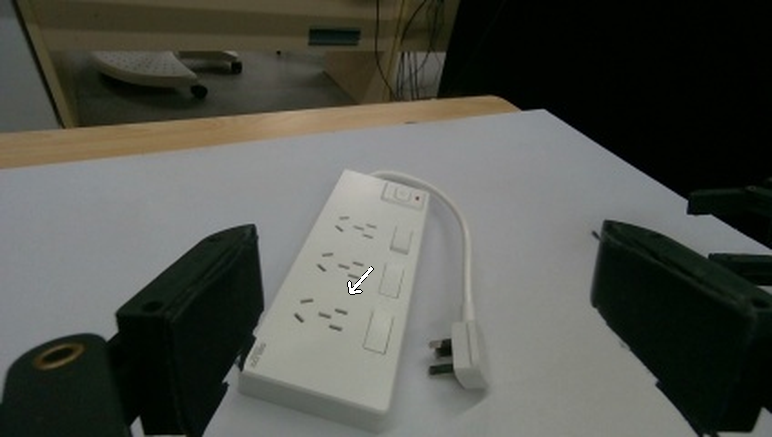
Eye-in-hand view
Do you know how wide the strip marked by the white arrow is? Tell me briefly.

8.4 cm

